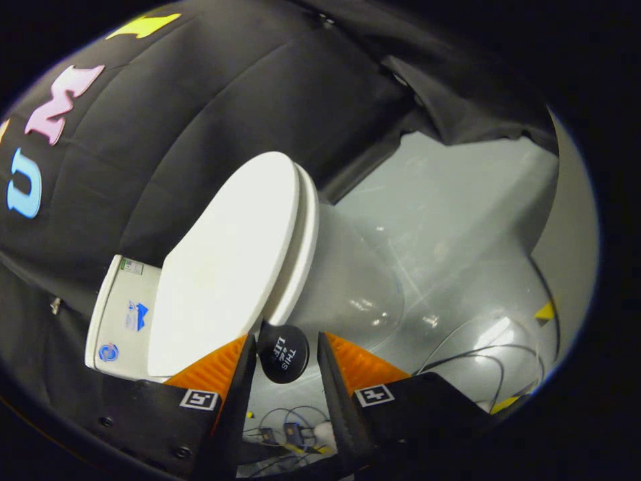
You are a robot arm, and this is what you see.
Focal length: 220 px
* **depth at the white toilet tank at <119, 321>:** 29.3 centimetres
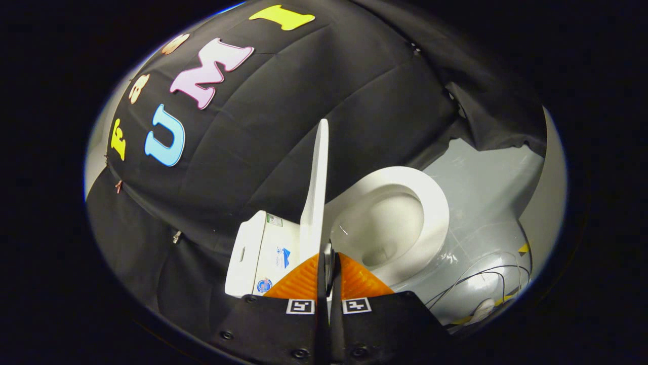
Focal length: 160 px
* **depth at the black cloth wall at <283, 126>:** 66.4 centimetres
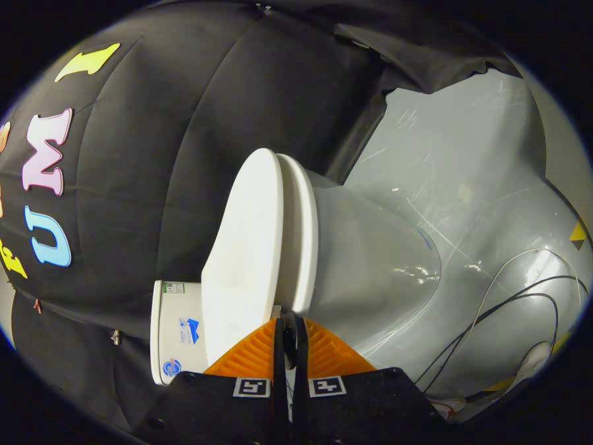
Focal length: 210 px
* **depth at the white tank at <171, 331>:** 40.6 centimetres
